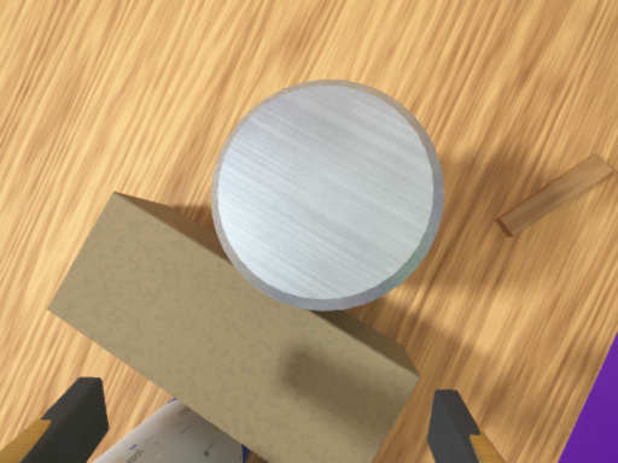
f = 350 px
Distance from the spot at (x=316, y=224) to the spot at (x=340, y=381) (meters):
0.087 m
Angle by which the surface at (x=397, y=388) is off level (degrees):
0°
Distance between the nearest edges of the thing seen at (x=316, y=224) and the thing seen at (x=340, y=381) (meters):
0.007 m
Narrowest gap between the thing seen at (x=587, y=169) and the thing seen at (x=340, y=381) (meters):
0.087 m
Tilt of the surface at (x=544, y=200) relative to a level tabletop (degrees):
0°
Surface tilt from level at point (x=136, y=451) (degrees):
90°
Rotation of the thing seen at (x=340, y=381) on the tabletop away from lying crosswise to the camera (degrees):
30°
